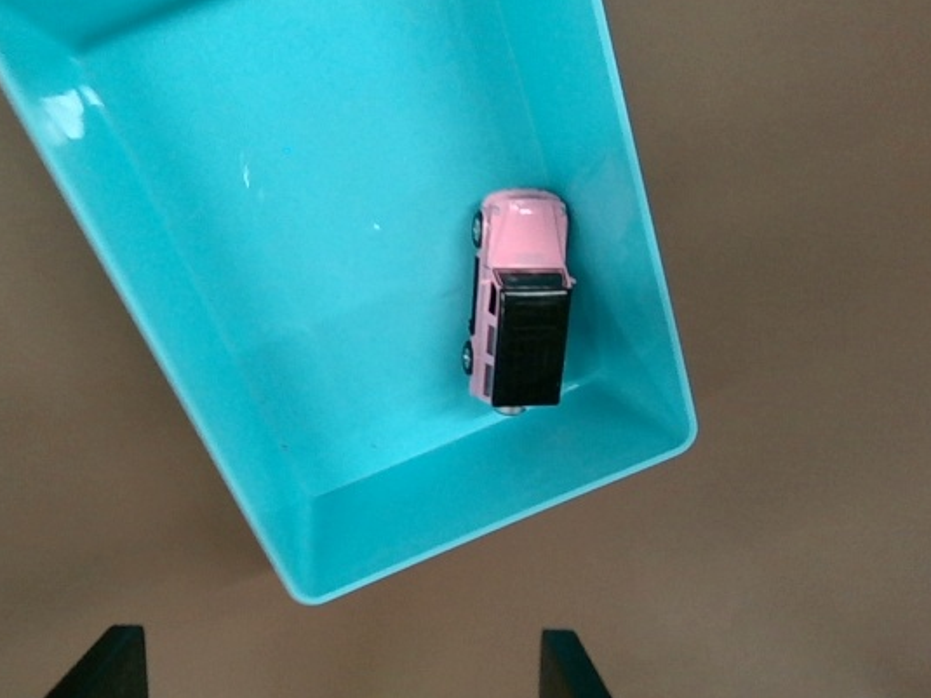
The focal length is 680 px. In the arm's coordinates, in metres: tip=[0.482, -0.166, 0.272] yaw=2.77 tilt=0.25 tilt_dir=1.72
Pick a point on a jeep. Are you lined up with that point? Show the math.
Jeep: pixel (519, 302)
Where the gripper would land: (315, 350)
Gap right in the image ≈ 0.113 m
Gap up in the image ≈ 0.038 m
Image right, in the arm's axes = (cos(yaw), sin(yaw)) = (cos(2.77), sin(2.77)) = (-0.932, 0.363)
Image up, in the arm's axes = (-sin(yaw), cos(yaw)) = (-0.363, -0.932)
Move = gap right × image right + gap up × image up = 0.113 × (-0.932, 0.363) + 0.038 × (-0.363, -0.932) = (-0.119, 0.006) m
New position = tip + move = (0.482, -0.166) + (-0.119, 0.006) = (0.363, -0.160) m
Distance to move = √((-0.119)² + 0.006²) = 0.119 m
Lined up (within 0.02 m)? 0.119 ≥ 0.02, so no
